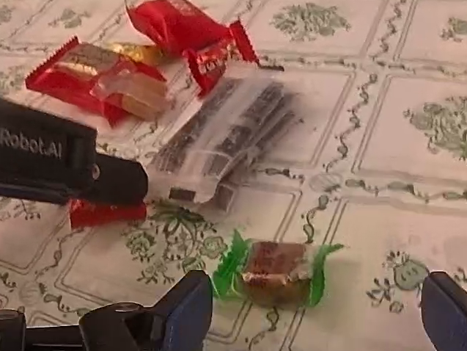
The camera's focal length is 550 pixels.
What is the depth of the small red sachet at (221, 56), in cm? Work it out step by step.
Actual size ≈ 3.6 cm
Endpoints: (192, 74), (249, 40)
Size in the image = √((249 - 192)² + (74 - 40)²) = 66 px
Distance = focal length × actual size / size in the image = 550 × 3.6 / 66 = 30.0 cm
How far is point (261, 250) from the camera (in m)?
0.190
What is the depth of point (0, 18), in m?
0.429
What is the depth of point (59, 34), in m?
0.387
